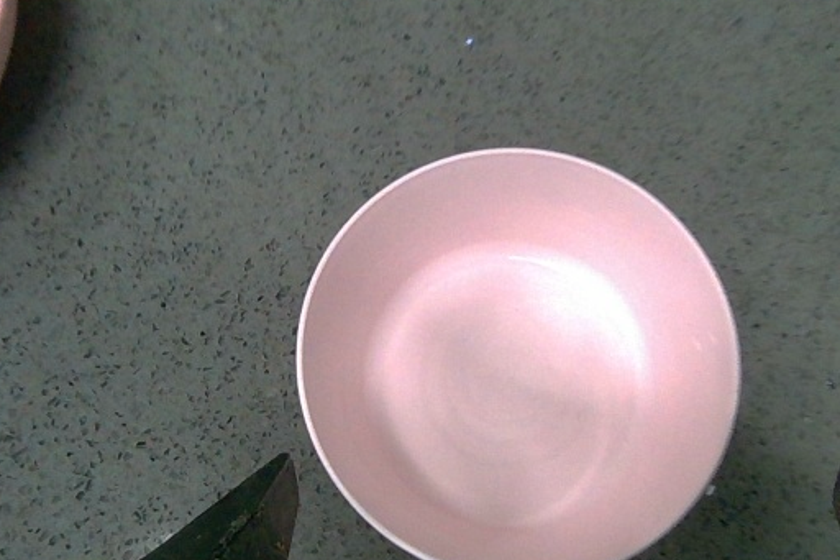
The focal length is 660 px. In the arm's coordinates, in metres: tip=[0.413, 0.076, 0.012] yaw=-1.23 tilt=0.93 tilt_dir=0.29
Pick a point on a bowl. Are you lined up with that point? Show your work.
Bowl: at (520, 362)
Going straight down, the gripper lands at: (502, 533)
Offset right in the image ~ 0.006 m
Offset up in the image ~ 0.055 m
Image right, in the arm's axes = (cos(yaw), sin(yaw)) = (cos(-1.23), sin(-1.23)) = (0.334, -0.942)
Image up, in the arm's axes = (-sin(yaw), cos(yaw)) = (0.942, 0.334)
Move = offset right * image right + offset up * image up = 0.006 * (0.334, -0.942) + 0.055 * (0.942, 0.334) = (0.054, 0.013) m
Target = tip + move = (0.413, 0.076) + (0.054, 0.013) = (0.467, 0.089) m
Distance to move = sqrt(0.054**2 + 0.013**2) = 0.056 m
Lined up (within 0.02 m)? 0.056 >= 0.02, so no
